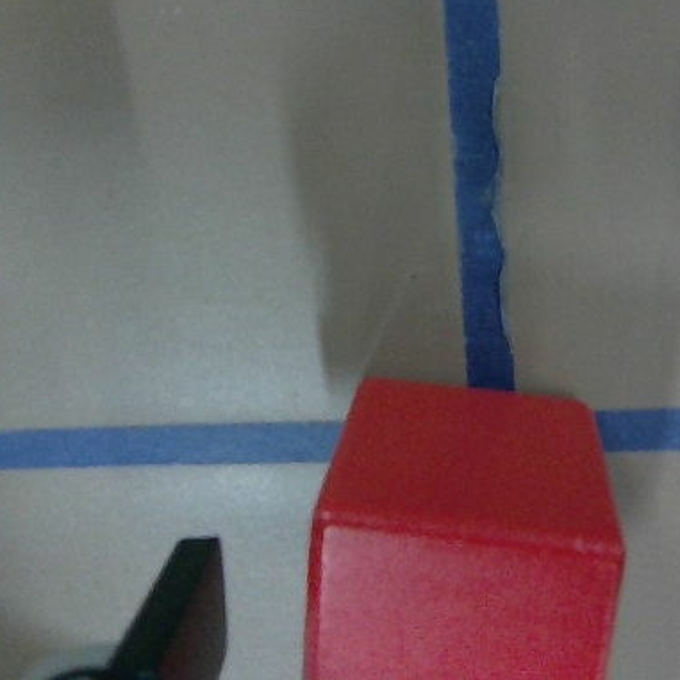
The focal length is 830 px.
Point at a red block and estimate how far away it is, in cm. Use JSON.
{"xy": [470, 538], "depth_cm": 12.9}
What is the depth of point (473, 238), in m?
0.165
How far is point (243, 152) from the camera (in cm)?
16.4
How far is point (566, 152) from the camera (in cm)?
15.8
